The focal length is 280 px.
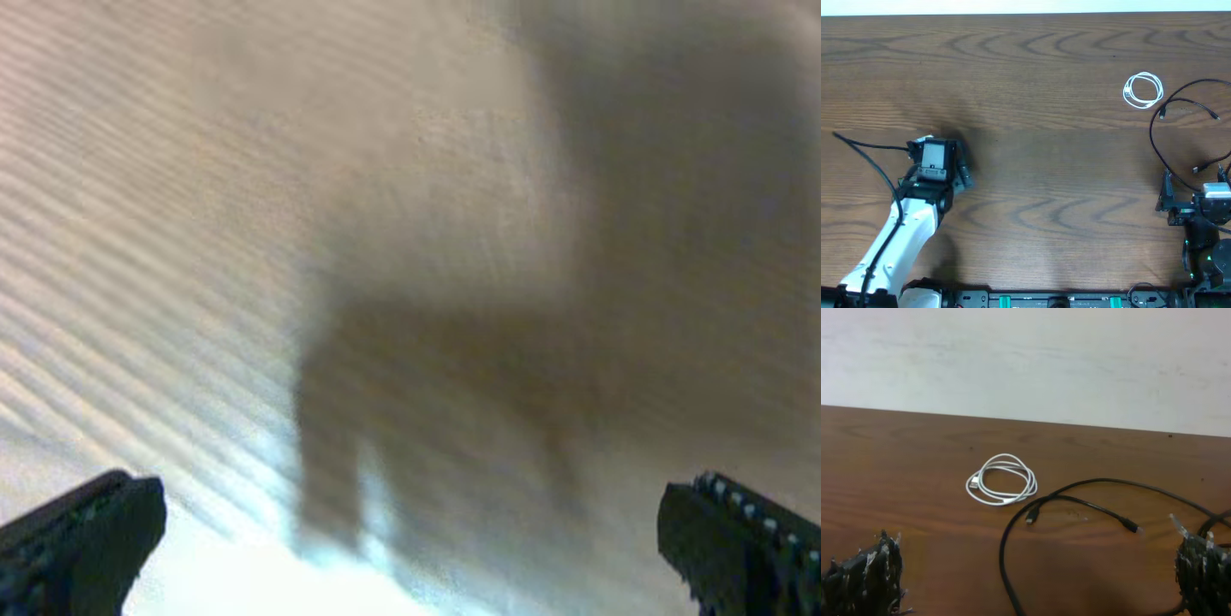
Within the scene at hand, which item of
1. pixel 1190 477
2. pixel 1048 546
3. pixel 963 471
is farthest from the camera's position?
pixel 1190 477

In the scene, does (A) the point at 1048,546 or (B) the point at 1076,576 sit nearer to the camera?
(B) the point at 1076,576

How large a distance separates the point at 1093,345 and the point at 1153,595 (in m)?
0.449

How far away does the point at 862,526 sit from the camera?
0.323 m

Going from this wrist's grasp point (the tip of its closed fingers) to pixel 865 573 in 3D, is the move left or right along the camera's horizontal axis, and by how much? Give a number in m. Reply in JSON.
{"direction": "left", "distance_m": 0.046}

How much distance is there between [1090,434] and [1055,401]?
0.102 m

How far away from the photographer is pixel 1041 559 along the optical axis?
0.301m

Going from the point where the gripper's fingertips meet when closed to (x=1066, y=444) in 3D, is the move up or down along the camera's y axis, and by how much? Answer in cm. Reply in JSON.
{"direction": "up", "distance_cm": 6.8}

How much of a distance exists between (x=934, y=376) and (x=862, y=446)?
0.198m

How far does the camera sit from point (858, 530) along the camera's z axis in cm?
31.8

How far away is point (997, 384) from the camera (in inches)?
22.67

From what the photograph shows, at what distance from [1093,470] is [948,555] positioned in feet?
0.883

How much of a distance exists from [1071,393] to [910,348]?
0.332 metres

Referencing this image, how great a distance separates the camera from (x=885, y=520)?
334 millimetres

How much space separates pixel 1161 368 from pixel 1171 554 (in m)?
0.401

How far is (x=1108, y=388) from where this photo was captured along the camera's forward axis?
1.905 feet

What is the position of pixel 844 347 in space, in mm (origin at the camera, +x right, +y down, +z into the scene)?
(-353, -222, 544)

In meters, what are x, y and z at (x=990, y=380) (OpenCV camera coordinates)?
(-0.074, -0.167, 0.570)

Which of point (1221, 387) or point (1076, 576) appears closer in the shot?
point (1076, 576)

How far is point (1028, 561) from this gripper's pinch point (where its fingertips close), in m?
0.215

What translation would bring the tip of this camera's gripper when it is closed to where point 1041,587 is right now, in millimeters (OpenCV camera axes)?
(13, 89, 177)

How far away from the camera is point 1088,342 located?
0.535m

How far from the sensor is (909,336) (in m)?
0.530

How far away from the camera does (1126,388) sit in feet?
1.902

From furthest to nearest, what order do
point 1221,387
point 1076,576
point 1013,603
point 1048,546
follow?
1. point 1221,387
2. point 1048,546
3. point 1076,576
4. point 1013,603

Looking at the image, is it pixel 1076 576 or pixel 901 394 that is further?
pixel 901 394

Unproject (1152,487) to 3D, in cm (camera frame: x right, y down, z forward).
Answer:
(19.9, 4.0, 43.1)
